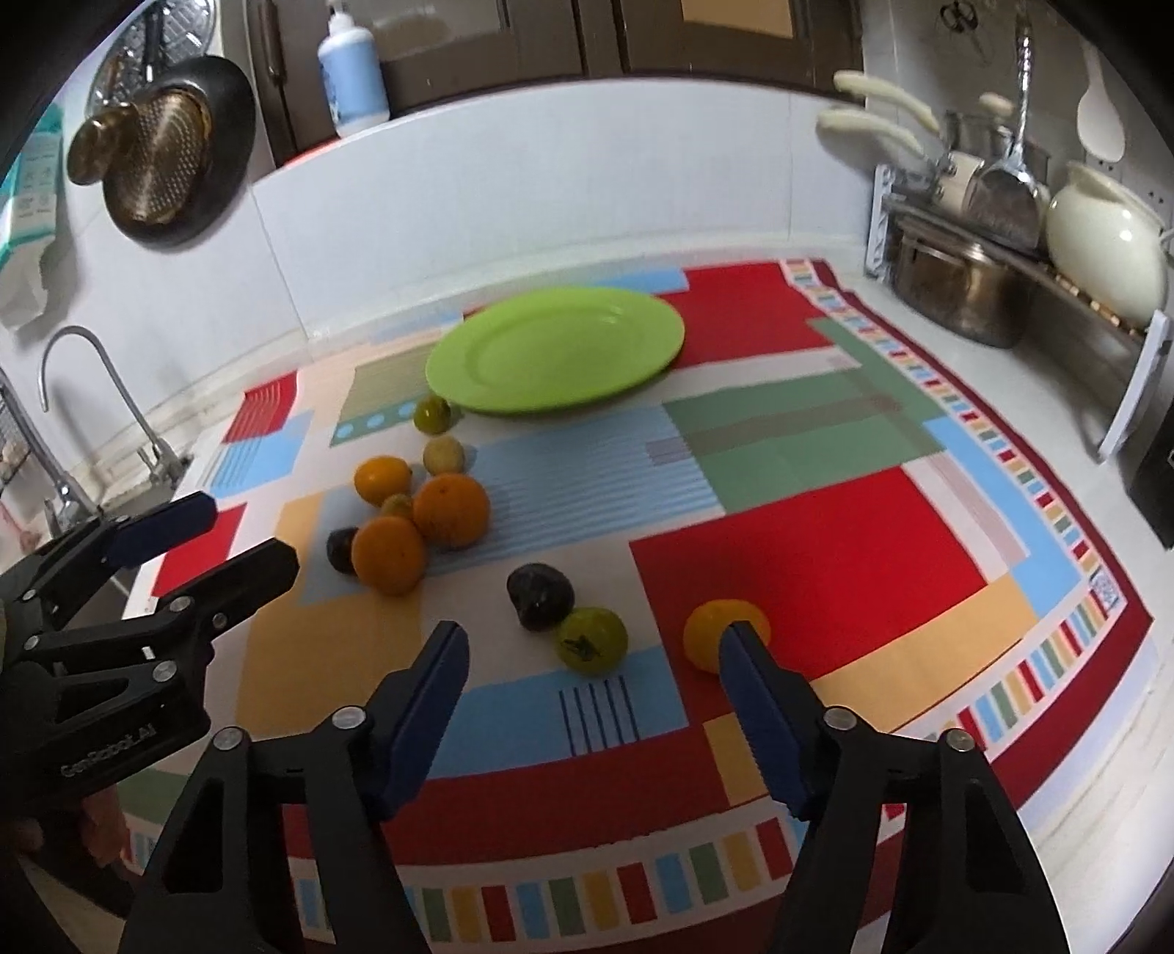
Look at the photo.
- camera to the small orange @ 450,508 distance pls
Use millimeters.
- About 220 millimeters
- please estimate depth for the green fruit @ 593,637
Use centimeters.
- About 17.2 centimeters
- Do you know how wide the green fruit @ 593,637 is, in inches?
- About 1.1 inches
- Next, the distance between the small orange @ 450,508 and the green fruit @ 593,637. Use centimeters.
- About 10.0 centimeters
